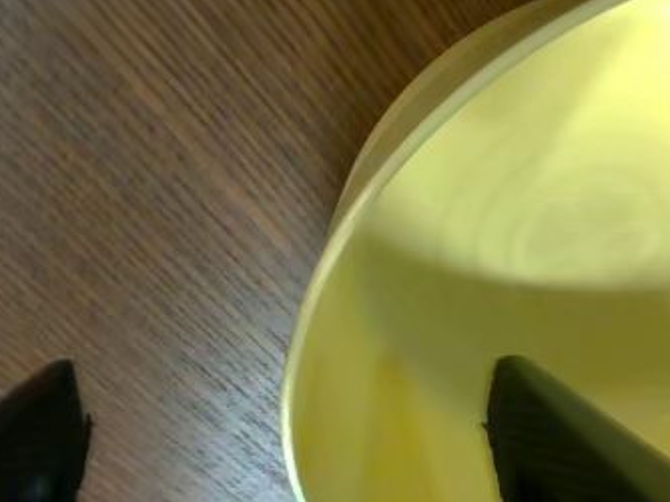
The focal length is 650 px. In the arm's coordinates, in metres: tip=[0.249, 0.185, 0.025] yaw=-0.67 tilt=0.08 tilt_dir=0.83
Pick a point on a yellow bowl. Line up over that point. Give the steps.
Yellow bowl: pixel (636, 209)
Spot straight below the gripper: (287, 263)
Offset right in the picture ~ 0.068 m
Offset up in the picture ~ 0.013 m
Picture right, in the arm's axes = (cos(yaw), sin(yaw)) = (cos(-0.67), sin(-0.67)) = (0.784, -0.621)
Picture up, in the arm's axes = (-sin(yaw), cos(yaw)) = (0.621, 0.784)
Move = offset right * picture right + offset up * picture up = 0.068 * (0.784, -0.621) + 0.013 * (0.621, 0.784) = (0.061, -0.032) m
Goal = tip + move = (0.249, 0.185) + (0.061, -0.032) = (0.310, 0.153) m
Distance to move = sqrt(0.061**2 + (-0.032)**2) = 0.069 m
Lined up before moving (within 0.02 m)? 0.069 >= 0.02, so no
